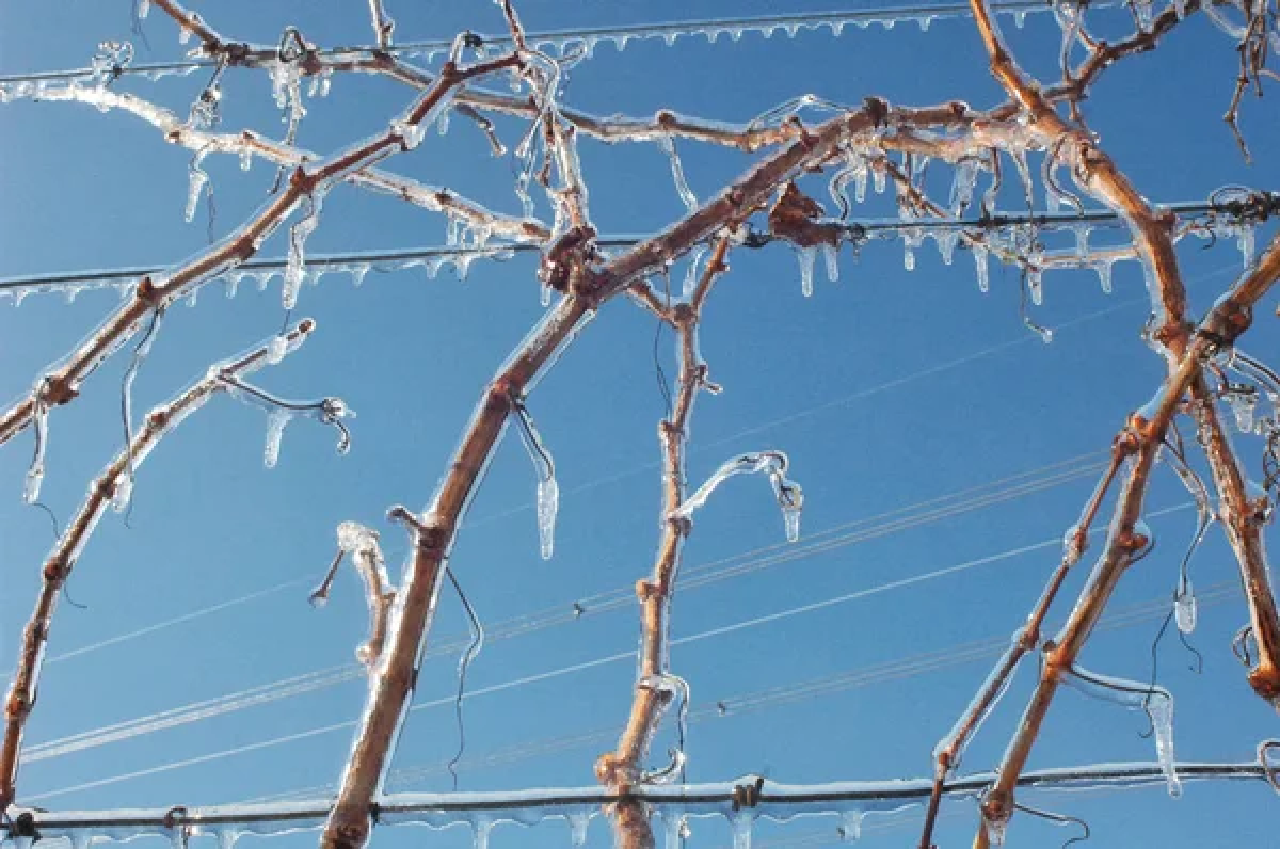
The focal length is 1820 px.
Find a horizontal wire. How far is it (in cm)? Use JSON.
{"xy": [596, 796], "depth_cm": 60.1}
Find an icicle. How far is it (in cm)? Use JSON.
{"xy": [542, 478], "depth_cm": 65.4}
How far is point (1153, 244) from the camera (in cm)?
70.3
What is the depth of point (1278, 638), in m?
0.619
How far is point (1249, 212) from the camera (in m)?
0.967
